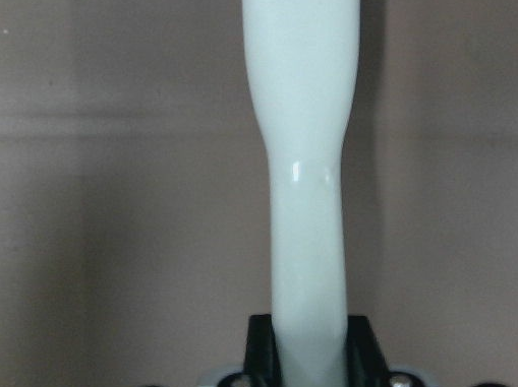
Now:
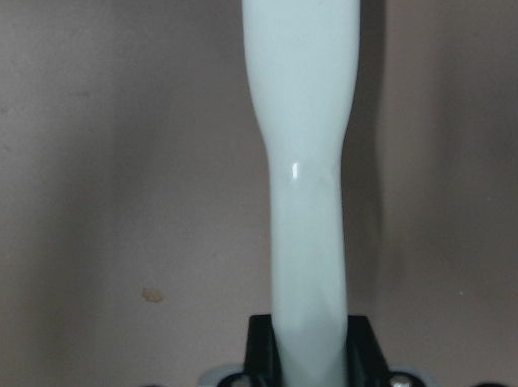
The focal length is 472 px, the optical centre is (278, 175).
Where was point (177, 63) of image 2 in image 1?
[180, 206]
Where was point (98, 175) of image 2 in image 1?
[102, 308]
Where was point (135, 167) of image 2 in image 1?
[138, 300]
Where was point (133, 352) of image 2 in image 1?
out of view
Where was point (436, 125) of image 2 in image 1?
[418, 260]
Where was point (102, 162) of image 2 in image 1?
[106, 296]
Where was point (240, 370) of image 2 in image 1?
on the gripper
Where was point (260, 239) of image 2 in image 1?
hidden
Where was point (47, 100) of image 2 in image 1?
[56, 239]
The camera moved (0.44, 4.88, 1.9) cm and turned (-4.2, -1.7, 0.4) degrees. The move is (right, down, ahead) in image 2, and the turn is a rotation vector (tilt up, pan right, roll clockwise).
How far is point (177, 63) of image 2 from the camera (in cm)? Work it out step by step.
Same point in image 1: (180, 206)
Lens distortion: small
Without the rotation = (180, 206) rotated by (4.2, 1.7, -0.4) degrees = (195, 172)
Parallax in y = 172 − 63 = 109 px
Pixels from centre = 172 − 175 = -3 px
Depth = (focal length × move down − pixels from centre × move ahead) ÷ parallax = (472 × 4.88 − (-3) × 1.9) ÷ 109 = (2303.36 − (-5.7)) ÷ 109 = 2309.06 ÷ 109 = 21.2 cm
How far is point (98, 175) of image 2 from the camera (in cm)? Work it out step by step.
Same point in image 1: (102, 308)
Lens distortion: small
Without the rotation = (102, 308) rotated by (4.2, 1.7, -0.4) degrees = (122, 271)
Parallax in y = 271 − 175 = 96 px
Pixels from centre = 271 − 175 = 96 px
Depth = (focal length × move down − pixels from centre × move ahead) ÷ parallax = (472 × 4.88 − 96 × 1.9) ÷ 96 = (2303.36 − 182.4) ÷ 96 = 2120.96 ÷ 96 = 22.1 cm
